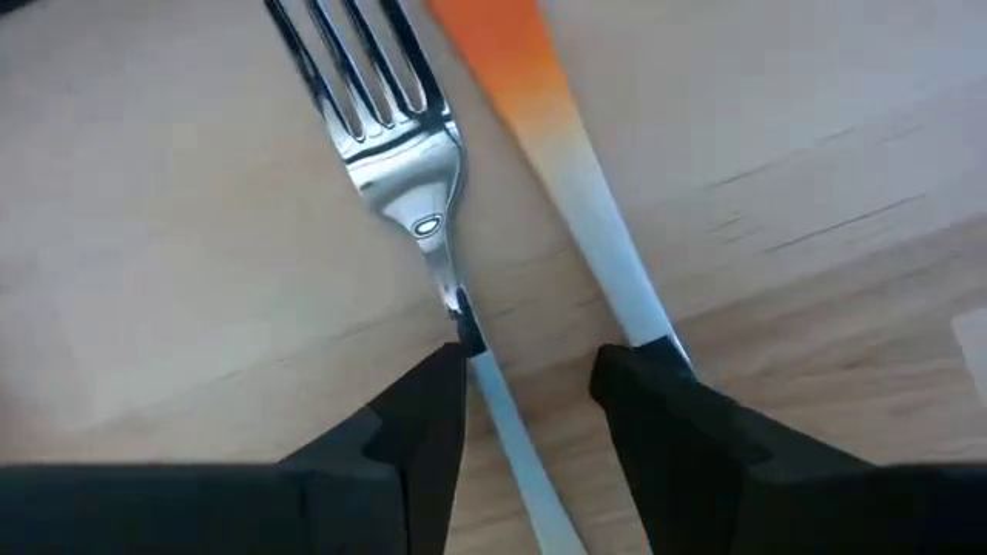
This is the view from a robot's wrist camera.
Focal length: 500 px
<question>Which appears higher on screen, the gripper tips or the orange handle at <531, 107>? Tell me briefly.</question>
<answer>The orange handle at <531, 107> is higher in the shot.</answer>
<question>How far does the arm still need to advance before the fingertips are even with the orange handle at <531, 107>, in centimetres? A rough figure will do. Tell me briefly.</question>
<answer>Something like 1 centimeter.</answer>
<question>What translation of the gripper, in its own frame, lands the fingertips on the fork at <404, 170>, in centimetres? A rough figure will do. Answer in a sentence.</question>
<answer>Go 3 centimeters left, 4 centimeters up and 1 centimeter forward.</answer>
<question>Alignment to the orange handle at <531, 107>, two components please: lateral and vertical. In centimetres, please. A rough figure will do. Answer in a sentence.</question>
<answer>I'd say 0 centimeters left and 5 centimeters up.</answer>
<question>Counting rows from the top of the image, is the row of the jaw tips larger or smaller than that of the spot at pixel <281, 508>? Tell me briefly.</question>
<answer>The row number is smaller for the jaw tips.</answer>
